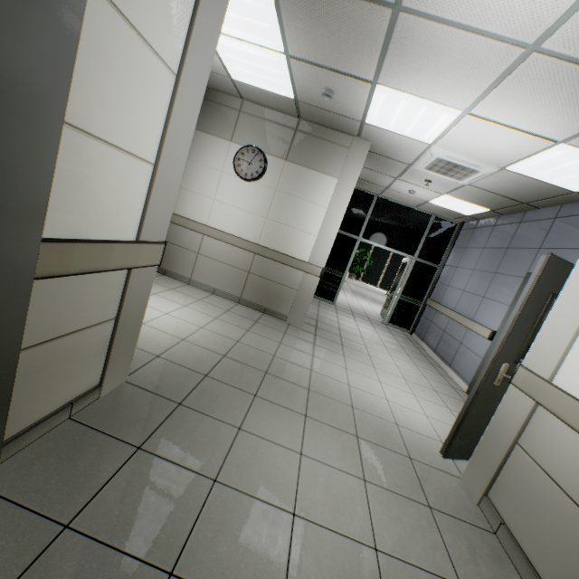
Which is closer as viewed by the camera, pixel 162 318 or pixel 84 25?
pixel 84 25

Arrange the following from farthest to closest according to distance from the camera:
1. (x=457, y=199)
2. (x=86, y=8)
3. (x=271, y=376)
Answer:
(x=457, y=199)
(x=271, y=376)
(x=86, y=8)

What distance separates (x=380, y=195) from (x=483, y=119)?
486 cm

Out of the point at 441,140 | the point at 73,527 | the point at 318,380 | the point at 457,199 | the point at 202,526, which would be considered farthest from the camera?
the point at 457,199

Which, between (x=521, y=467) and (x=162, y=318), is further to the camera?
(x=162, y=318)

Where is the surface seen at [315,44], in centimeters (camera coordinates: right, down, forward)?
(25, -239, 282)

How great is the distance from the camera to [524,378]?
2.28 metres

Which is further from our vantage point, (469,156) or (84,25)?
(469,156)

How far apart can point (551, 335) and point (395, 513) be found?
1.75m

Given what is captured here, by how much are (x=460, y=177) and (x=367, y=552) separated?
16.3 feet

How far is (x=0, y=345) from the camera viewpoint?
3.69ft

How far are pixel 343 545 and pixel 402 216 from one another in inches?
301

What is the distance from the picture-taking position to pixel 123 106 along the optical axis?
137cm

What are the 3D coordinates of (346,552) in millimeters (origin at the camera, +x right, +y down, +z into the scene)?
(308, 1433, 1578)

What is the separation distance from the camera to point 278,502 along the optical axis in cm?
172

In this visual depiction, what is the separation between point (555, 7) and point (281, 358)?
3.64m

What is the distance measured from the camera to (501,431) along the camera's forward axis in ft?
7.66

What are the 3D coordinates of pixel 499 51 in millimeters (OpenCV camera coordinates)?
(1571, -1780, 2162)

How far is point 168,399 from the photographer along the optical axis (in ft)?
7.37

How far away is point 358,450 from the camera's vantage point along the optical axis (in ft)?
8.02

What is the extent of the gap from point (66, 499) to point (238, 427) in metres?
1.08

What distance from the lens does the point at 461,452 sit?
2.78 metres

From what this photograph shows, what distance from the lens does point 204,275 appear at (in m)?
5.32
